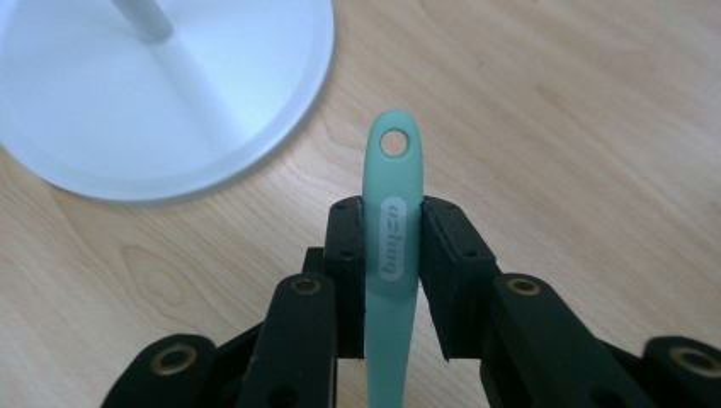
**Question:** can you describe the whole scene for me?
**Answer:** two black gripper fingers are pinching a mint-green handle that has a hole near its rounded end and a pale label on it. behind it is a light wood-grain surface, and a round white base with a post sits at the upper left.

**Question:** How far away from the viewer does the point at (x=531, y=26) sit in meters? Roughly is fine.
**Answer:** 0.23 m.

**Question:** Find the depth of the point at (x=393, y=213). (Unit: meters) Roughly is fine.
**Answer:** 0.10 m.

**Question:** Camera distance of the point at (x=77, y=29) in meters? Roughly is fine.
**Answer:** 0.22 m.

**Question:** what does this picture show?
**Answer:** a black gripper holding a mint-green handle above a light wood surface, with a round white base nearby.

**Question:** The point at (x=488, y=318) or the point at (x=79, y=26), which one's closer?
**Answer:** The point at (x=488, y=318).

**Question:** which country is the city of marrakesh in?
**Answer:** morocco

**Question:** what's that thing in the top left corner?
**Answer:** it's a round white disc-shaped base with a post coming up from it.

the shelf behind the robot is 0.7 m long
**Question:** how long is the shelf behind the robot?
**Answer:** 0.7 m

